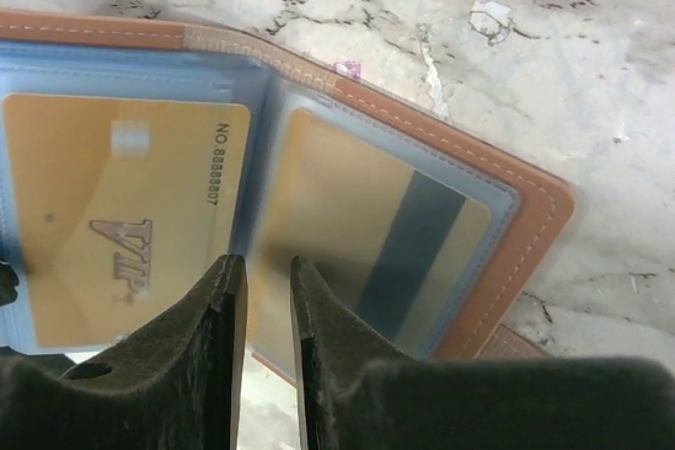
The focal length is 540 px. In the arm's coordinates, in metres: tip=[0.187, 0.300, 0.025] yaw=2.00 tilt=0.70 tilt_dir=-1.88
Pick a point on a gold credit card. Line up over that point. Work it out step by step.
Gold credit card: at (124, 164)
Going straight down, the gripper lands at: (277, 260)
Error right in the image ≈ -0.024 m
Error up in the image ≈ 0.034 m
Image right, in the arm's axes = (cos(yaw), sin(yaw)) = (cos(2.00), sin(2.00)) = (-0.416, 0.909)
Image up, in the arm's axes = (-sin(yaw), cos(yaw)) = (-0.909, -0.416)
Move = error right × image right + error up × image up = -0.024 × (-0.416, 0.909) + 0.034 × (-0.909, -0.416) = (-0.021, -0.036) m
Target = tip + move = (0.187, 0.300) + (-0.021, -0.036) = (0.166, 0.264) m
Length of the move = √((-0.021)² + (-0.036)²) = 0.042 m
Lined up before moving (within 0.02 m)? 0.042 ≥ 0.02, so no
